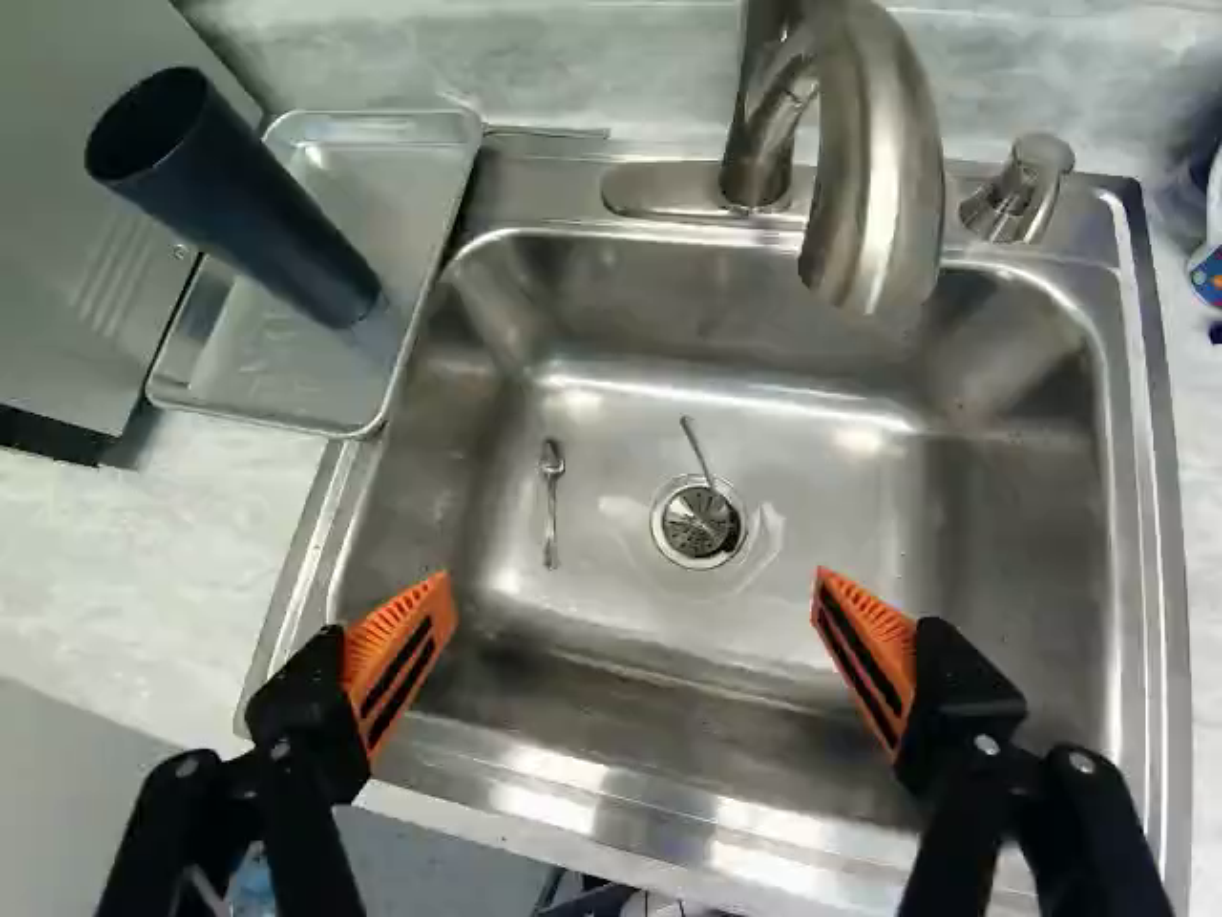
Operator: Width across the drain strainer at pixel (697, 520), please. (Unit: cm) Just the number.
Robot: 10.4
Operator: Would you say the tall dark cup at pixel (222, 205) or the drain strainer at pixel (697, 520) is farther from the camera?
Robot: drain strainer
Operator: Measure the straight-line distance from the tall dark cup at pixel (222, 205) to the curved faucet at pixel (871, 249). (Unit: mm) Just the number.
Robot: 361
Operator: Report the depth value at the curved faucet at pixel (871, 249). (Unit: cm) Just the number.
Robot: 16.1
